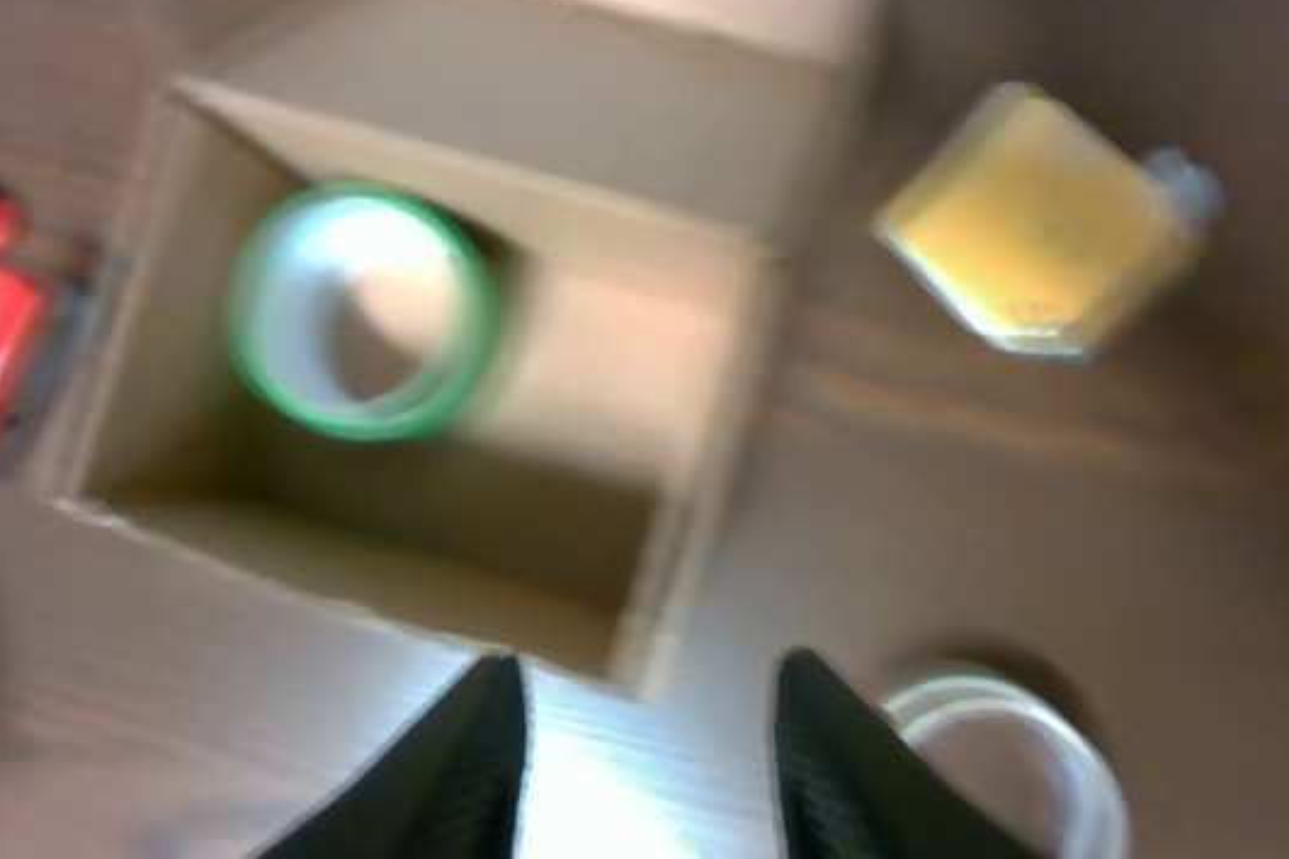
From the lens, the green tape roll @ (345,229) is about 288mm away.
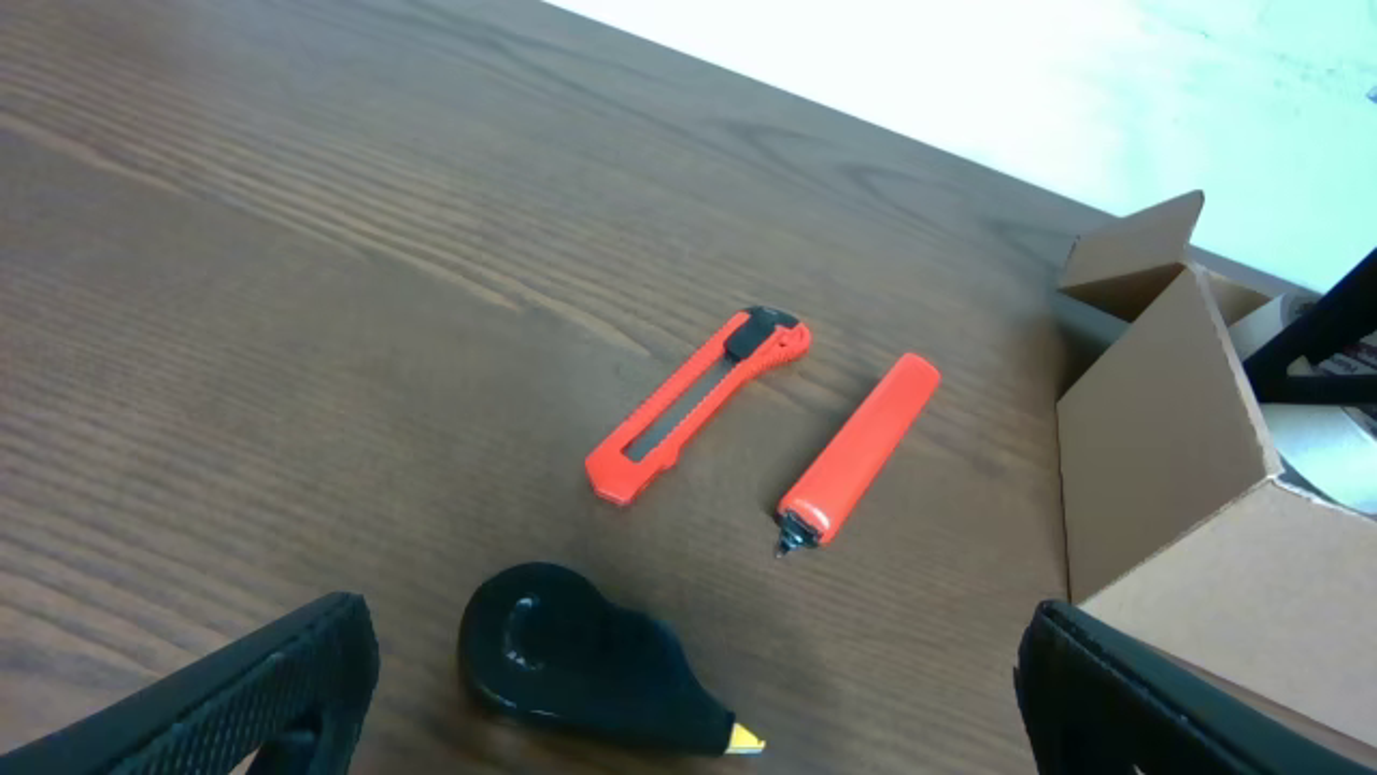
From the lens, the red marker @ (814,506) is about 252mm away.
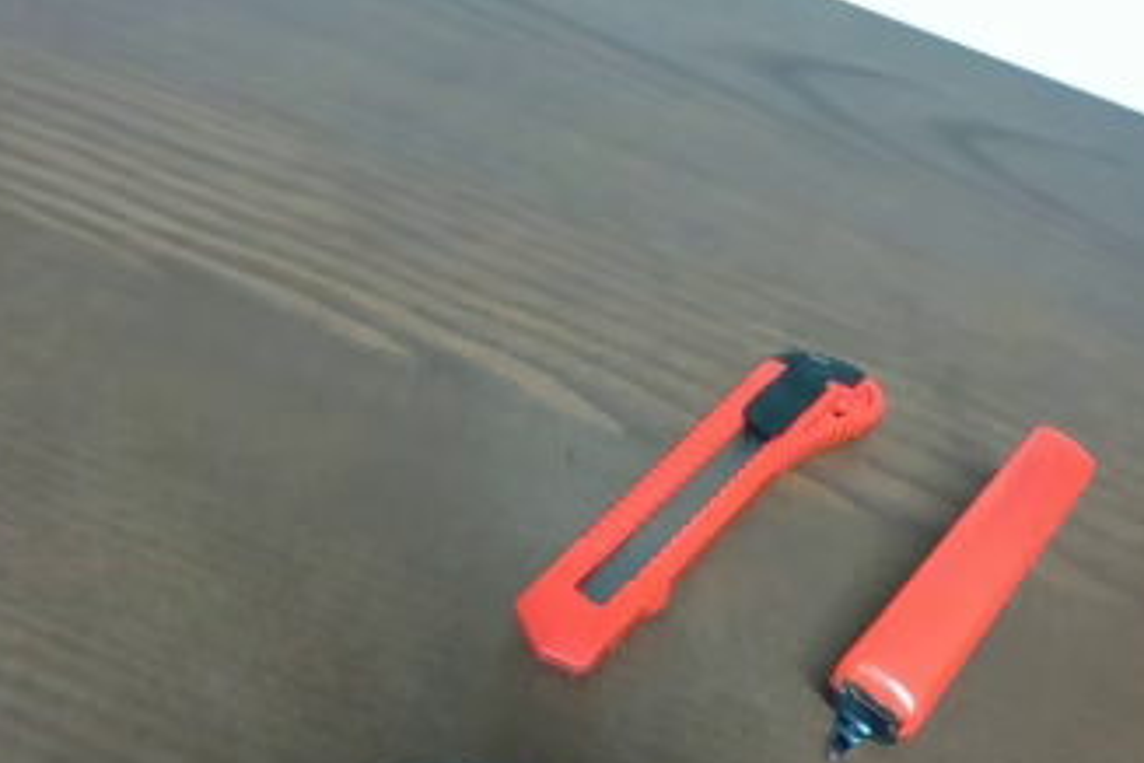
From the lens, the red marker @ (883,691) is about 252mm away.
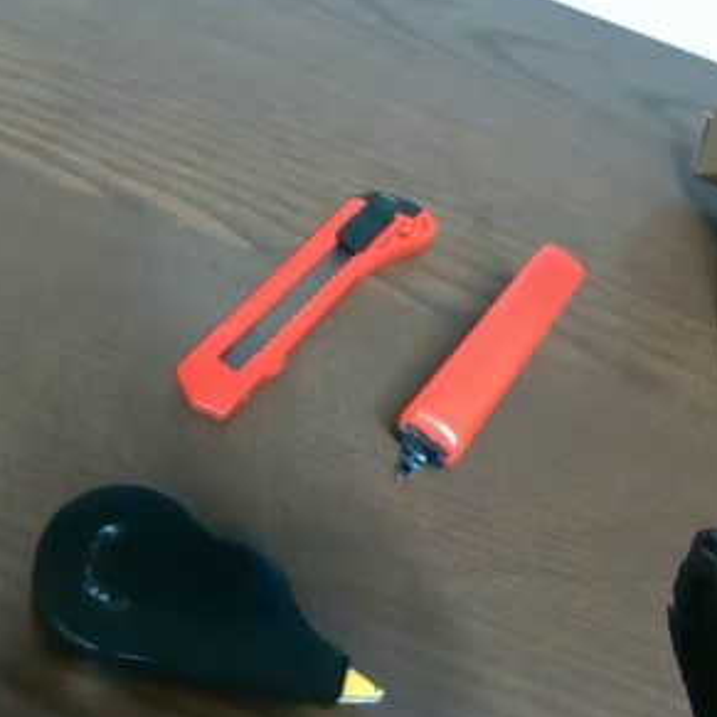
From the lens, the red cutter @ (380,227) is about 326mm away.
